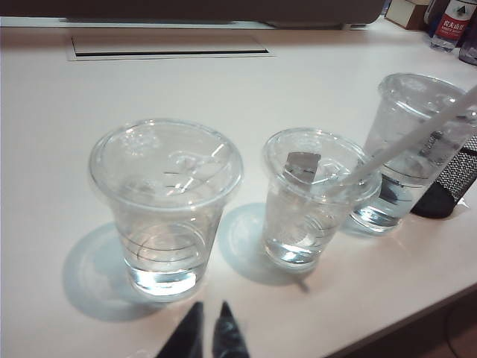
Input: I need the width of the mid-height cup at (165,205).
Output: Roughly 0.087 m.
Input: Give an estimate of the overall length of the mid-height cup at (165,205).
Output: It comes to about 0.123 m.
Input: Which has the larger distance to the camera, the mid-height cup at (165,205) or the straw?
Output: It's the straw.
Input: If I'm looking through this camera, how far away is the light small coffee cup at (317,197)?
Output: 0.238 m from the camera.
